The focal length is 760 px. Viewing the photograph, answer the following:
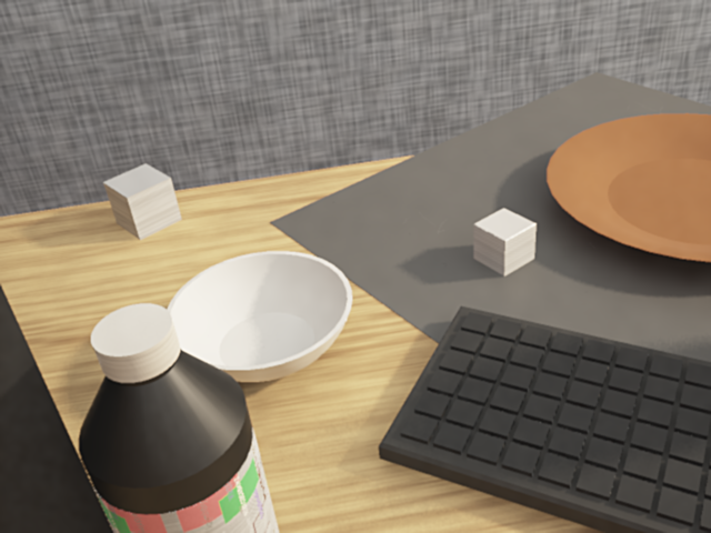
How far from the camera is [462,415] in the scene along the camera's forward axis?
0.42m

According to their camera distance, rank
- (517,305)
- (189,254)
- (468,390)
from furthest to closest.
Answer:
(189,254) > (517,305) > (468,390)

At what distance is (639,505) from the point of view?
1.197ft

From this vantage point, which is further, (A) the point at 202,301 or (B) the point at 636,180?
(B) the point at 636,180

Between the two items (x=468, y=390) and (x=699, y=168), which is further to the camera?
(x=699, y=168)

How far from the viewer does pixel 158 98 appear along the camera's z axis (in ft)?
3.29

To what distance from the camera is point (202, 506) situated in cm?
29.7

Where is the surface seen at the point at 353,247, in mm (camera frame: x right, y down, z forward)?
(-1, -15, 598)

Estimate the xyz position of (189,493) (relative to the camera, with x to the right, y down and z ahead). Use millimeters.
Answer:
(-63, 87, 290)

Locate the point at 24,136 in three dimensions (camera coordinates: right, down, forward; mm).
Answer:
(-438, -173, 1008)

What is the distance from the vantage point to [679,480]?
37.4cm

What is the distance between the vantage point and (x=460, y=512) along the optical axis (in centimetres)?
39.2

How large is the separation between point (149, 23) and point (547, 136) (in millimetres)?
526

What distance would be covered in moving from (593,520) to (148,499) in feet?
0.70

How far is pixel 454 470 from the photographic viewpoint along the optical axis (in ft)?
1.30

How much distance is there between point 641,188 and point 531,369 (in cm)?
24.9

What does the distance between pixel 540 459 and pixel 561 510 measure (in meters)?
0.03

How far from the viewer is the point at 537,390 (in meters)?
0.43

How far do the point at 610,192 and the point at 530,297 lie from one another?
0.495 feet

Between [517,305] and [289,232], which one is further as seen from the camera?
[289,232]

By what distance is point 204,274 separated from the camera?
20.63 inches

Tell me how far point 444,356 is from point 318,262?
0.382 feet

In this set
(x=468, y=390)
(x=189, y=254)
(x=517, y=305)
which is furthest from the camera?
(x=189, y=254)
